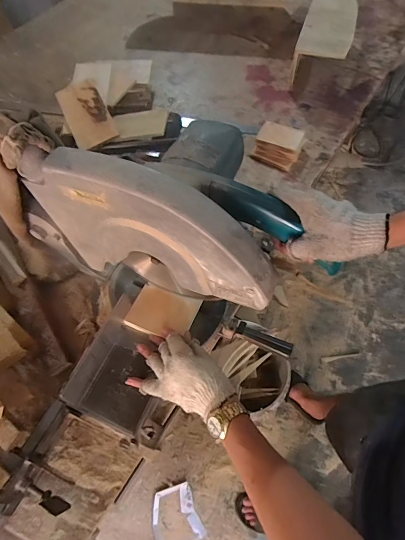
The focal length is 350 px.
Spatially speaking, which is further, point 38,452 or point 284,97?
point 284,97

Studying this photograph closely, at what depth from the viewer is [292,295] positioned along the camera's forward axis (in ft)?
4.944

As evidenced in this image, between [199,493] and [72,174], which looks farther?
[199,493]

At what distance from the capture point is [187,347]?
1.734ft

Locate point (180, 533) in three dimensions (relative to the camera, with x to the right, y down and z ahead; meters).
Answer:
(-0.070, 0.835, 1.125)

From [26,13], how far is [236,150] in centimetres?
179.6

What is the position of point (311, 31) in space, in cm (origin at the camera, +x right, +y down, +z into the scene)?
(28.4, -62.2, 92.6)

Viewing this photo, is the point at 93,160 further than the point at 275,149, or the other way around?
the point at 275,149

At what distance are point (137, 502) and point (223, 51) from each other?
148.0 cm

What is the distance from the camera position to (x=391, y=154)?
1.815 metres

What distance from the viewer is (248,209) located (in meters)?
0.460

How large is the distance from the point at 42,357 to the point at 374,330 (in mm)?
1279

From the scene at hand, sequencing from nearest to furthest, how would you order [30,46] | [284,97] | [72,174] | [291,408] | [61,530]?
1. [72,174]
2. [61,530]
3. [284,97]
4. [30,46]
5. [291,408]

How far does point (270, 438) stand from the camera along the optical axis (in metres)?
1.249

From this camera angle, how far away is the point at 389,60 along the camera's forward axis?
1.052 meters

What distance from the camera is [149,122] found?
85.7 cm

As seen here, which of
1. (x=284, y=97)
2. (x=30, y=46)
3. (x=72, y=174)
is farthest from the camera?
(x=30, y=46)

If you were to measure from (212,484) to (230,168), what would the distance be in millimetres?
1102

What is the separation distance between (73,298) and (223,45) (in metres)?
0.928

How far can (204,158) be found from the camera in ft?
1.657

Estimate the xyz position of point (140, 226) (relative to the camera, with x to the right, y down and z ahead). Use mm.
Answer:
(-76, -53, 432)

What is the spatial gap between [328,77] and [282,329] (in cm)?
91.0

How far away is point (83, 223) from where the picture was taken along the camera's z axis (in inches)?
19.42
